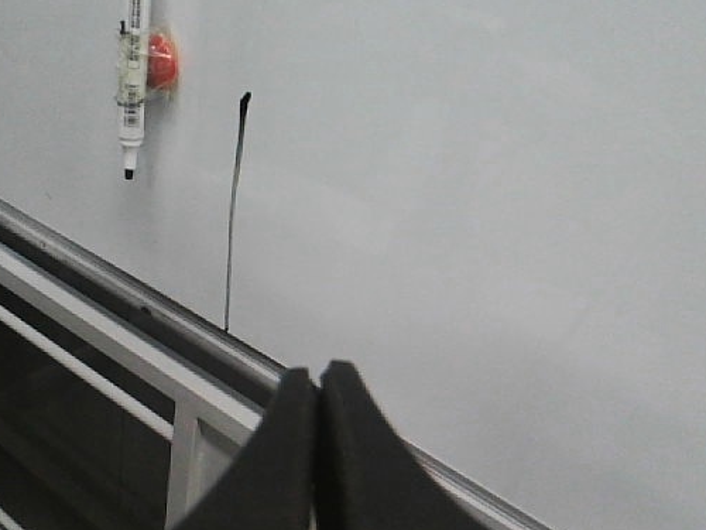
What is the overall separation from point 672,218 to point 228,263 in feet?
0.78

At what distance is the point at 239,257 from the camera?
0.40m

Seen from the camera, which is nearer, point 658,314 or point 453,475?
point 658,314

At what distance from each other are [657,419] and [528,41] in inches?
6.47

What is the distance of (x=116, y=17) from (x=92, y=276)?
0.18 meters

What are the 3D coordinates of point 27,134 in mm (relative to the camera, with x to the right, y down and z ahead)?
(-224, -89, 467)

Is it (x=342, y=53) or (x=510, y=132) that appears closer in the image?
(x=510, y=132)

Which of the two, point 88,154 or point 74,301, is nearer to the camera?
point 88,154

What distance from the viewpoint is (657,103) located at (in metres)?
0.26

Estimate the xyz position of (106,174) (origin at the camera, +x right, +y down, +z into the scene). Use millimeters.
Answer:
(-158, -58, 437)

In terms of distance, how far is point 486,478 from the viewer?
359 millimetres

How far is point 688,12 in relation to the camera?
0.24 m

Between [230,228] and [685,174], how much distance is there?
0.769ft

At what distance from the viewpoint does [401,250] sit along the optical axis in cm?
33.7

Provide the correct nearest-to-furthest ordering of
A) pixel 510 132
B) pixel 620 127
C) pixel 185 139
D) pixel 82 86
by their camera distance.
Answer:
pixel 620 127, pixel 510 132, pixel 185 139, pixel 82 86

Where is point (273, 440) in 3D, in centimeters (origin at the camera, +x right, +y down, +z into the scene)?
(-1.0, 2.2, 8.8)

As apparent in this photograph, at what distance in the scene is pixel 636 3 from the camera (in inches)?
9.75

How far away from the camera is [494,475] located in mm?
355

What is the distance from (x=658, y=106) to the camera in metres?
0.26

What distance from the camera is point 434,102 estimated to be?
11.87 inches

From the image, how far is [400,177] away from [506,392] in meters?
0.11

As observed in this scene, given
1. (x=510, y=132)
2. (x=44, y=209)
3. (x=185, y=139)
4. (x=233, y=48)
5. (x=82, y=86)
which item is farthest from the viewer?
(x=44, y=209)

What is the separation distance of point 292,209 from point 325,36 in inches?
3.64
